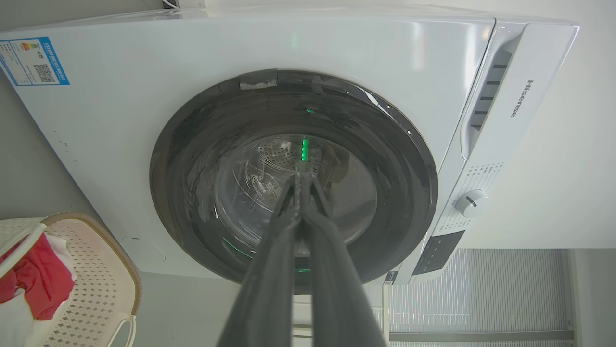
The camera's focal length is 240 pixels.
Is pixel <223, 54> nearer the camera than pixel <431, 216>, or is it the reverse?
Answer:
pixel <223, 54>
For this image, determine the depth of pixel <477, 166>. I need it in cm. A rough figure will do. Number only.
Answer:
42
What's the camera depth reading for pixel <220, 25> (cm)? A rough figure will do. Number only.
Answer:
30
How far do you reckon pixel <431, 216> is from pixel <350, 132> (cm)? A rough figure will do. Number only.
Answer:
23
